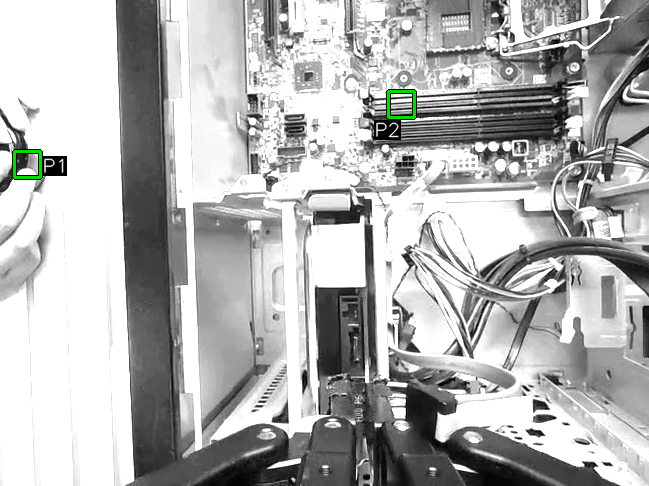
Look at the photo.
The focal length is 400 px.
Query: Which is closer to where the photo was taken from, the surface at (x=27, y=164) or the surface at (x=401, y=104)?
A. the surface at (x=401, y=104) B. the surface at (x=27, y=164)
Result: A
